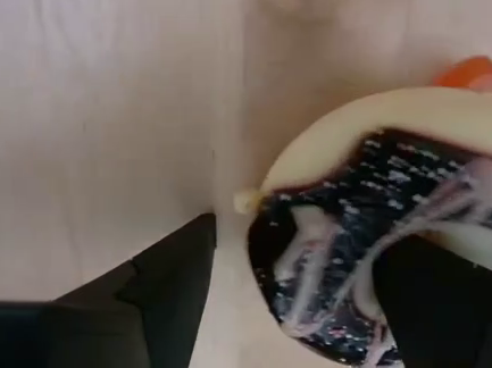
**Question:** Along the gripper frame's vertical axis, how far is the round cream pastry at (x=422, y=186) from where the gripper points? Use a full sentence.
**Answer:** The up/down offset of the round cream pastry at (x=422, y=186) from the tool axis, in the end effector's frame, is 2.3 cm up.

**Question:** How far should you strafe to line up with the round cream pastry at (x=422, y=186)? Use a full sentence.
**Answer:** The side offset from the fingertips to the round cream pastry at (x=422, y=186) works out to 2.8 cm right.

